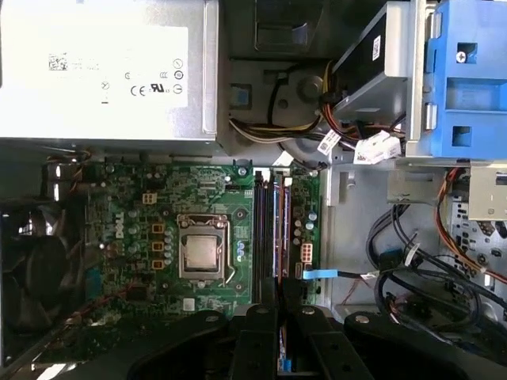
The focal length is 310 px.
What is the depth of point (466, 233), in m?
0.316
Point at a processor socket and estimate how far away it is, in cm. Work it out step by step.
Position in the image: (204, 237)
Edges: (203, 214), (203, 279)
Apparent size = 279 - 214 = 65 px
Real size: about 6.6 cm
Distance from the camera = focal length * real size / apparent size = 310 * 6.6 / 65 = 31.5 cm
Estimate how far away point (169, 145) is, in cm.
20.5
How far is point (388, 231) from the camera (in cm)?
34.1
